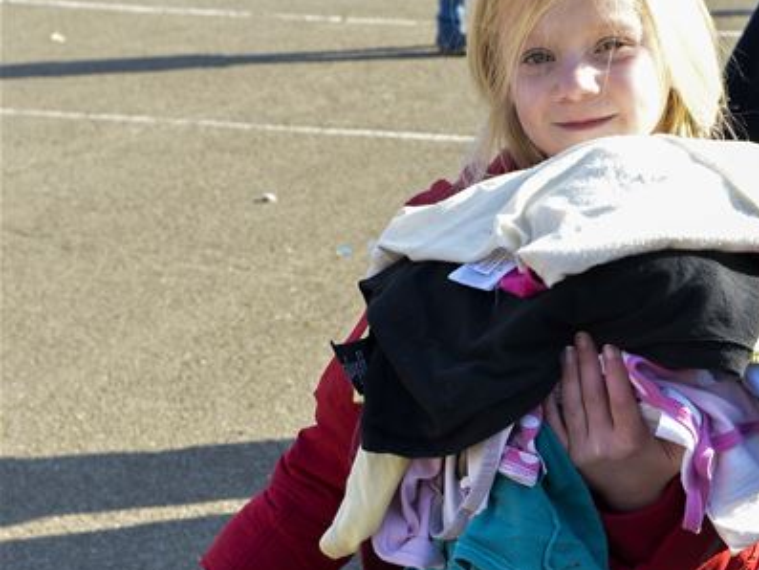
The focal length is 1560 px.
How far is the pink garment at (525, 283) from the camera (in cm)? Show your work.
Opposite edges: (502, 276), (543, 291)
Physical size ≈ 4.8 cm
Size in the image = √((543 - 502)² + (291 - 276)²) = 44 px
Depth = focal length · physical size / size in the image = 1560 · 4.8 / 44 = 170.2 cm
